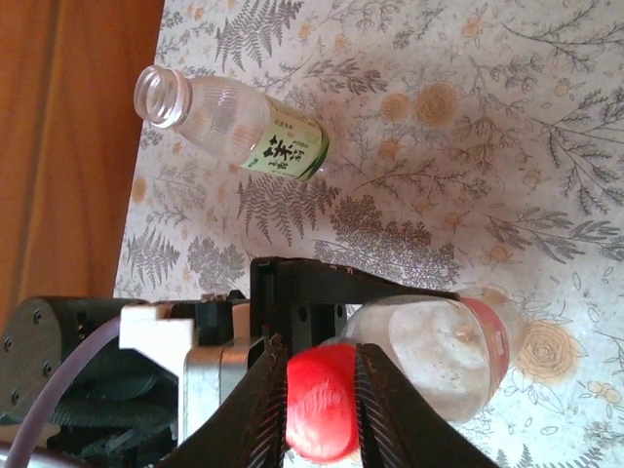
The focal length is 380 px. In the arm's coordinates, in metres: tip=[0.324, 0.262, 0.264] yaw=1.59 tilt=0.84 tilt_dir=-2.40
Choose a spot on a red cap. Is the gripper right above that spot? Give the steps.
Red cap: at (317, 414)
Spot straight below the gripper: (356, 354)
Gap right in the picture: about -0.007 m
Gap up in the picture: about -0.016 m
Picture right, in the arm's axes = (cos(yaw), sin(yaw)) = (cos(1.59), sin(1.59)) = (-0.019, 1.000)
Picture up, in the arm's axes = (-sin(yaw), cos(yaw)) = (-1.000, -0.019)
Move = gap right * picture right + gap up * picture up = -0.007 * (-0.019, 1.000) + (-0.016) * (-1.000, -0.019) = (0.016, -0.007) m
Target = tip + move = (0.324, 0.262) + (0.016, -0.007) = (0.340, 0.255) m
Distance to move = sqrt(0.016^2 + (-0.007)^2) = 0.017 m
Lined up (within 0.02 m)? 0.017 < 0.02, so yes
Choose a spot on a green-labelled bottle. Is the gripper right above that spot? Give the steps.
Green-labelled bottle: at (234, 127)
Spot straight below the gripper: (356, 354)
Gap right in the picture: about -0.155 m
Gap up in the picture: about 0.140 m
Picture right, in the arm's axes = (cos(yaw), sin(yaw)) = (cos(1.59), sin(1.59)) = (-0.019, 1.000)
Picture up, in the arm's axes = (-sin(yaw), cos(yaw)) = (-1.000, -0.019)
Move = gap right * picture right + gap up * picture up = -0.155 * (-0.019, 1.000) + 0.140 * (-1.000, -0.019) = (-0.137, -0.158) m
Target = tip + move = (0.324, 0.262) + (-0.137, -0.158) = (0.187, 0.104) m
Distance to move = sqrt((-0.137)^2 + (-0.158)^2) = 0.209 m
Lined up (within 0.02 m)? 0.209 >= 0.02, so no
